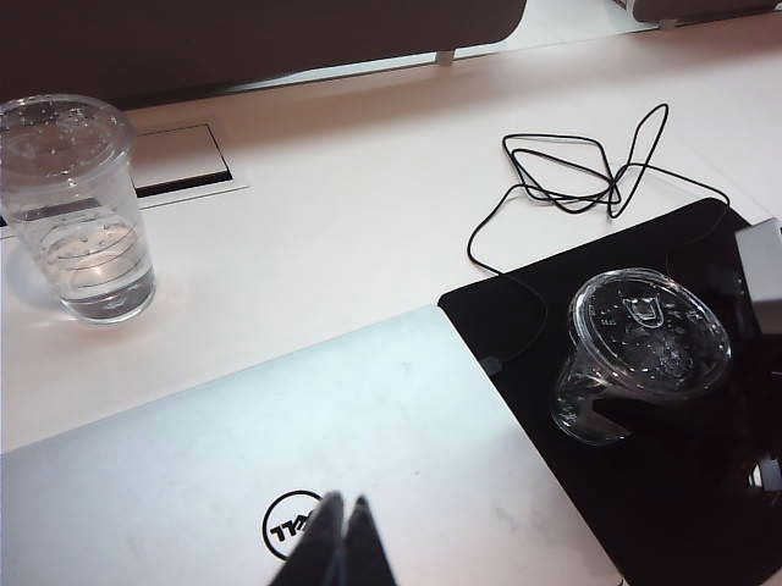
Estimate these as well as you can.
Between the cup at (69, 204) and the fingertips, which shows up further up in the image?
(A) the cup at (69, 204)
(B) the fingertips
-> A
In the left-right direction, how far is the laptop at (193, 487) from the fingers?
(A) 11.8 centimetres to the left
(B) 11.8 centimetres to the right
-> A
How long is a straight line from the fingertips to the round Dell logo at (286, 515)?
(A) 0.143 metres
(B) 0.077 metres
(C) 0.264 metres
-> C
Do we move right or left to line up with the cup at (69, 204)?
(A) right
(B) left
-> B
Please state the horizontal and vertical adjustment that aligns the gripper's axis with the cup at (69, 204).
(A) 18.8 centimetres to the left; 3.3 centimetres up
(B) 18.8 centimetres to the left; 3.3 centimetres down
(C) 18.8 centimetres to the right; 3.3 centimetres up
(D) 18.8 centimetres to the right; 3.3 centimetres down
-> B
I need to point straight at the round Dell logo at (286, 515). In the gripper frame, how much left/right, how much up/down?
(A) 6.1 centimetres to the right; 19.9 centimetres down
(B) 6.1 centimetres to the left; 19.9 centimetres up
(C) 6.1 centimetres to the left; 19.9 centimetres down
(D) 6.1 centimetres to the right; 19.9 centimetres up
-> C
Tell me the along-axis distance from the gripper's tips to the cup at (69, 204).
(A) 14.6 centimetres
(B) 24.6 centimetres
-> B
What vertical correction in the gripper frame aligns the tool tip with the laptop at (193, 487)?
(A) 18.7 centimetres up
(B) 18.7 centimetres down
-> B
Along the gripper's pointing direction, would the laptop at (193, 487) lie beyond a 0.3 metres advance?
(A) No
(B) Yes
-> A
